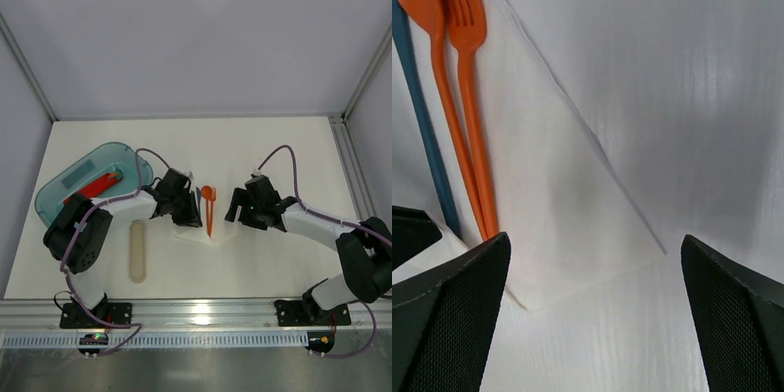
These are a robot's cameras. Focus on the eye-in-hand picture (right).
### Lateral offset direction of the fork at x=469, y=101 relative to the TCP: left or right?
Hmm, left.

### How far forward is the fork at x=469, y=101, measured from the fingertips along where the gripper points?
About 7.0 centimeters.

